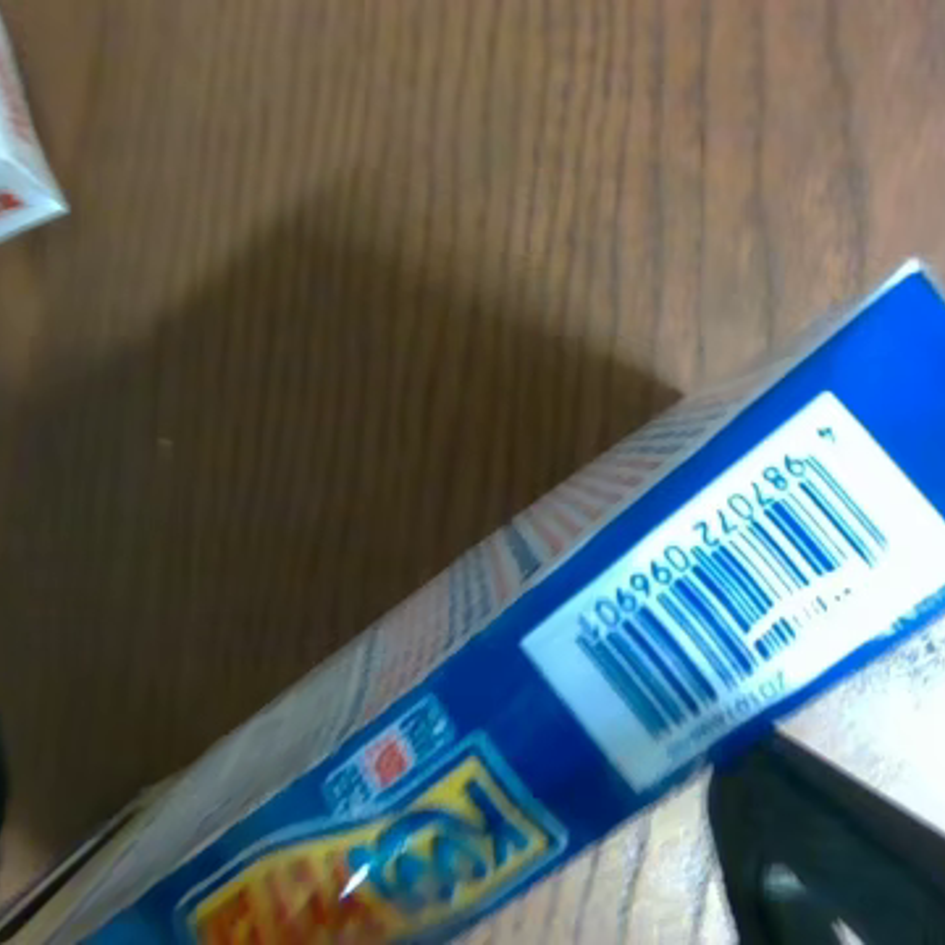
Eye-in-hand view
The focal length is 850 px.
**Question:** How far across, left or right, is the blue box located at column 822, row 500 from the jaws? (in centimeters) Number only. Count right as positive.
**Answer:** +3.9

